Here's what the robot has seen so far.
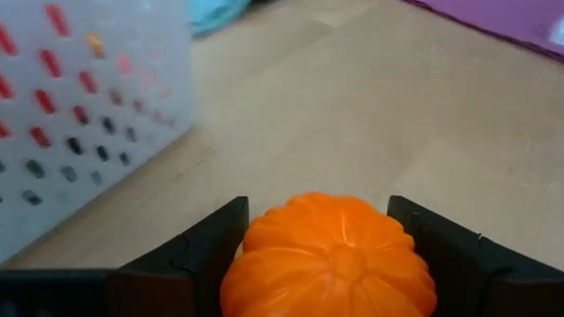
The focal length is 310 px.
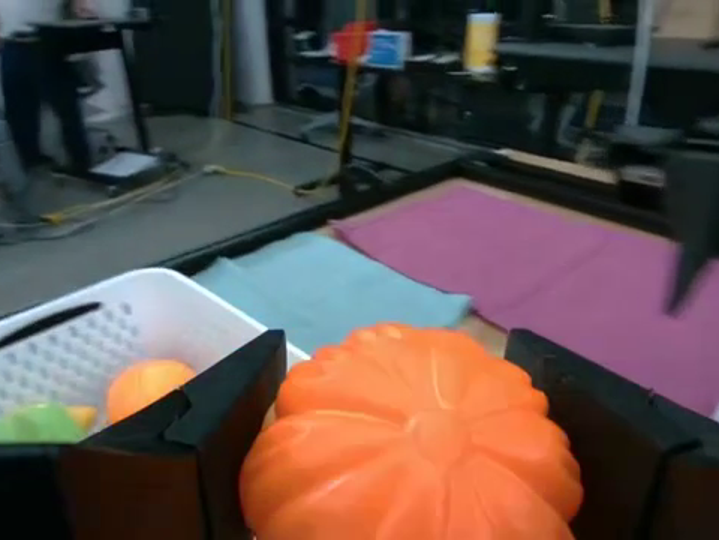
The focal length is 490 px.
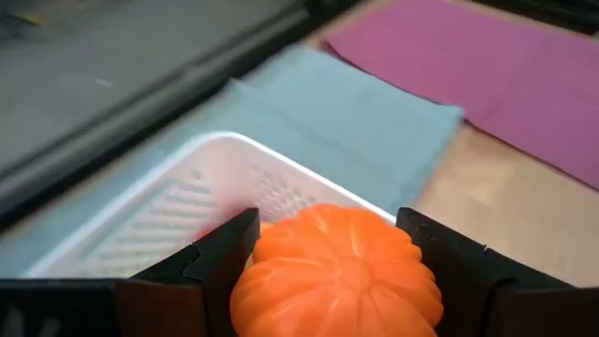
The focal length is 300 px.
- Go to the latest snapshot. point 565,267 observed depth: 221 millimetres.
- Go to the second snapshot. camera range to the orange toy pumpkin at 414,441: 63 millimetres.
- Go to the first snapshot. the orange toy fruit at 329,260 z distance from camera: 64 millimetres.
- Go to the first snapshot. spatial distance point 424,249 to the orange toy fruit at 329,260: 31 millimetres.
